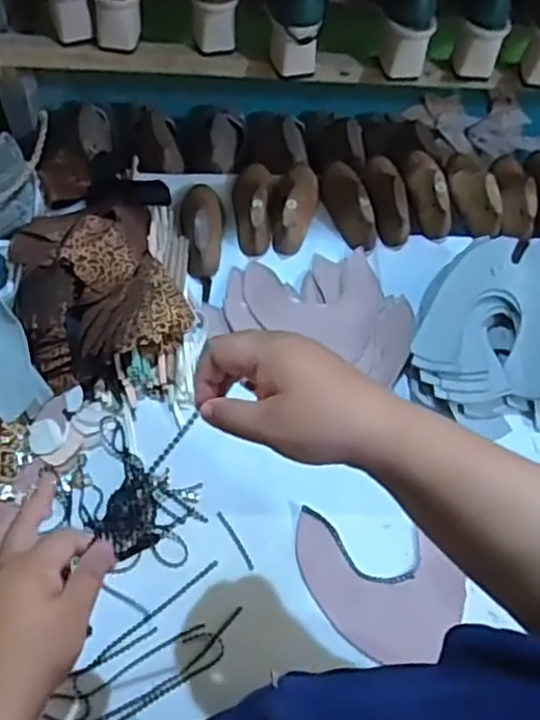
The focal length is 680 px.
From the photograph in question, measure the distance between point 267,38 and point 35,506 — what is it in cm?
63.4

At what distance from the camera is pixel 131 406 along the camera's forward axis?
72.7cm

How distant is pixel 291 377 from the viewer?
391mm

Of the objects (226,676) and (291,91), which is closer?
(226,676)

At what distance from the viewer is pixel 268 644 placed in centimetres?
61.9

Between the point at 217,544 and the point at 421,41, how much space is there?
2.041ft

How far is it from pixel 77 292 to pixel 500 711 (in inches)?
23.23

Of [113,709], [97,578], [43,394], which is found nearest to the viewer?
[97,578]

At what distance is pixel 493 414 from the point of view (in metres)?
0.760

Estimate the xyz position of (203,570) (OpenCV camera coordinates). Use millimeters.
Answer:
(-65, 204, 652)

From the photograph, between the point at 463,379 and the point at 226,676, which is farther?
the point at 463,379

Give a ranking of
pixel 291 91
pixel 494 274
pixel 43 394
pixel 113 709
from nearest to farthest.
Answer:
pixel 113 709
pixel 43 394
pixel 494 274
pixel 291 91

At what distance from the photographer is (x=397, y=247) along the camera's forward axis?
0.870m

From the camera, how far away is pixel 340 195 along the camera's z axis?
870 mm

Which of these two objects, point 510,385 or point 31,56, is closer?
point 510,385

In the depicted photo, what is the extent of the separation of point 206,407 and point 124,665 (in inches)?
12.21

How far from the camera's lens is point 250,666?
607 millimetres

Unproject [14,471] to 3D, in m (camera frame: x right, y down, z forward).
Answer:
(-0.259, 0.113, 0.678)

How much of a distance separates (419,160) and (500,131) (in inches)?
15.07

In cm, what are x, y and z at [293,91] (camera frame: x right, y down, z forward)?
(3.9, -45.8, 120.1)

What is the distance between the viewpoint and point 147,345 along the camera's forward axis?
72.1 cm

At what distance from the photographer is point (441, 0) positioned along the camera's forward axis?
84.3 cm

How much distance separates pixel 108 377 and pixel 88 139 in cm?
39.9
